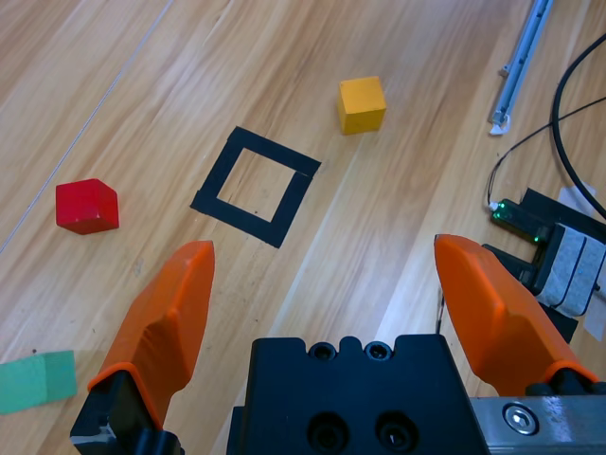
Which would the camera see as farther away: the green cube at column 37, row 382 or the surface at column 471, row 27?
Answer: The surface at column 471, row 27
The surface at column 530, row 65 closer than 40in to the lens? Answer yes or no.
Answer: Yes
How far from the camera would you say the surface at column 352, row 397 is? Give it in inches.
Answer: Roughly 2.7in
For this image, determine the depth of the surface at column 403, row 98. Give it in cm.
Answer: Roughly 41.0cm
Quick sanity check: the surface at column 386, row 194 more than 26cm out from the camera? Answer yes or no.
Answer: Yes
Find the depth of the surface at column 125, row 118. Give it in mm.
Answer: Roughly 412mm
